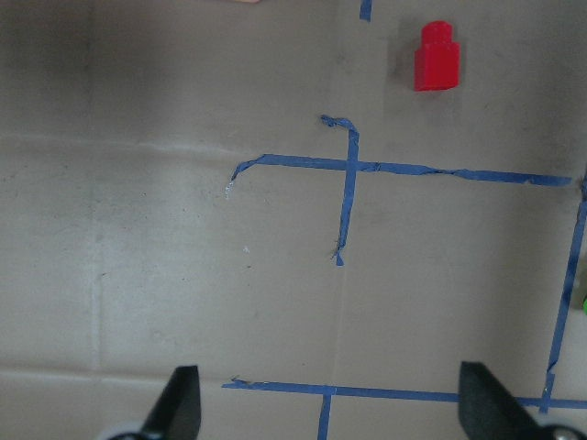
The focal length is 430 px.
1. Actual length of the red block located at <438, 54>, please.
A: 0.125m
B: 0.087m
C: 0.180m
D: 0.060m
D
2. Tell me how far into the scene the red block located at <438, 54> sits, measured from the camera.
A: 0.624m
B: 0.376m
B
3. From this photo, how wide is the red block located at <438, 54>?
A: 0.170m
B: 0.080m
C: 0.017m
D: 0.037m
D
